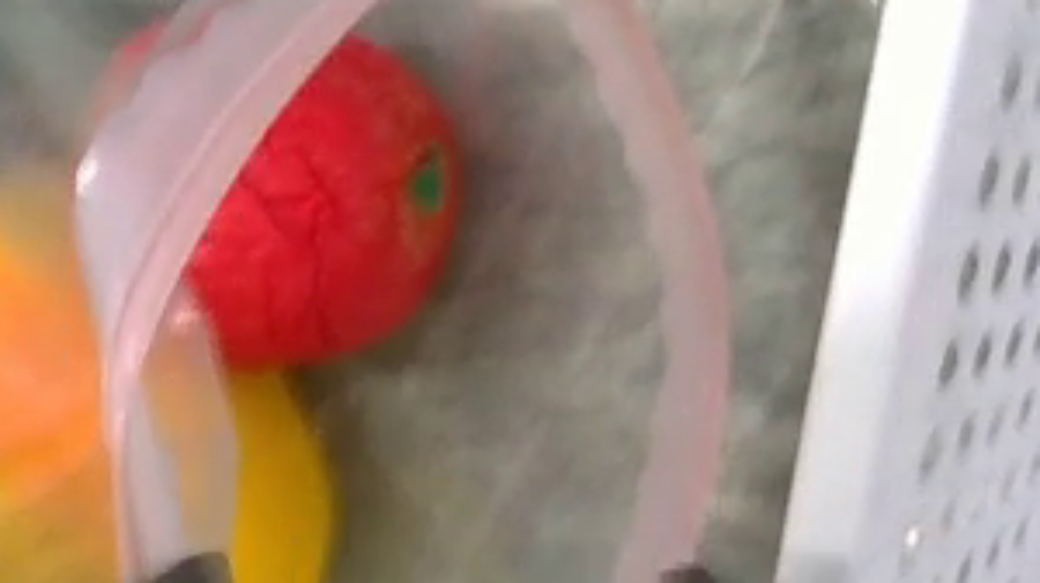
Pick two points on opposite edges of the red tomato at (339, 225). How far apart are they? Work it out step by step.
True size ≈ 6.2 cm
Edge pixels: (234, 366), (438, 94)
Size in pixels = √((438 − 234)² + (366 − 94)²) = 340 px
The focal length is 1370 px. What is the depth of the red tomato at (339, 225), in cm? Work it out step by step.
Depth = focal length × true size ÷ size in pixels = 1370 × 6.2 ÷ 340 = 25.0 cm
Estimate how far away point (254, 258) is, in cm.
23.2
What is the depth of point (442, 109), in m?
0.271
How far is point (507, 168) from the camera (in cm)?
26.9
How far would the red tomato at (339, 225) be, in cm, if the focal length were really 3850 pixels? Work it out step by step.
Depth = focal length × true size ÷ size in pixels = 3850 × 6.2 ÷ 340 = 70.2 cm
